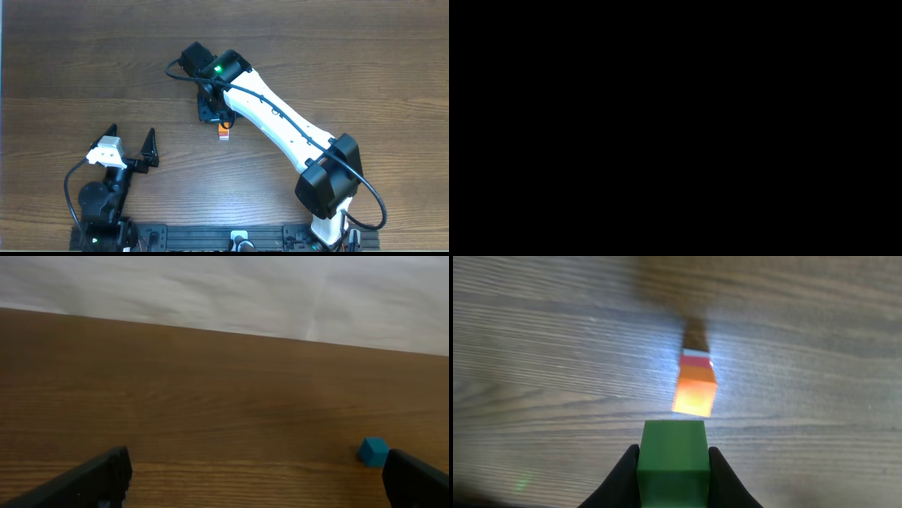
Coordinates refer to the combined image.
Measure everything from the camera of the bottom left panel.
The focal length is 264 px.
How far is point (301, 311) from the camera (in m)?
0.63
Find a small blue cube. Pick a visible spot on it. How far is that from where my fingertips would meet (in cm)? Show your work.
Where the fingertips would meet: at (254, 465), depth ≈ 9.6 cm
Small blue cube: at (373, 452), depth ≈ 33.1 cm
Forward = object depth - fingertip depth = 33.1 - 9.6 = 23.5 cm
Right of the fingertips ≈ 15.0 cm
Down from the fingertips ≈ 7.2 cm
Distance = √(forward² + right² + down²) = √(23.5² + 15.0² + 7.2²) = 28.8 cm
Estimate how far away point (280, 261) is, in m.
0.57
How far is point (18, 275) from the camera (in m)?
0.52
